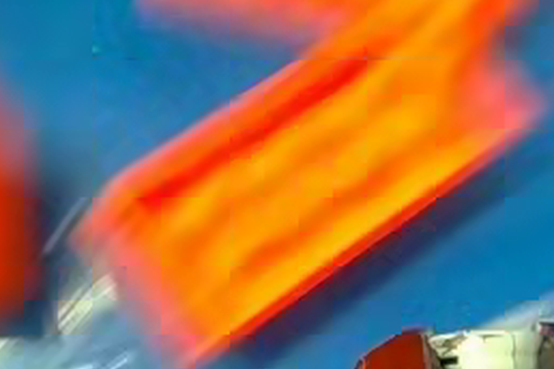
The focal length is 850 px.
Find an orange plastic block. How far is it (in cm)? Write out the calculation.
Location: (250, 209)
Edge pixels: (134, 290), (461, 58)
Apparent size = sqrt((461 - 134)**2 + (290 - 58)**2) = 401 px
Physical size ~ 6.4 cm
Depth = focal length * physical size / apparent size = 850 * 6.4 / 401 = 13.6 cm
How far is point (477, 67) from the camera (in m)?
0.137
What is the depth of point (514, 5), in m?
0.141
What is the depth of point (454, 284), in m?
0.130
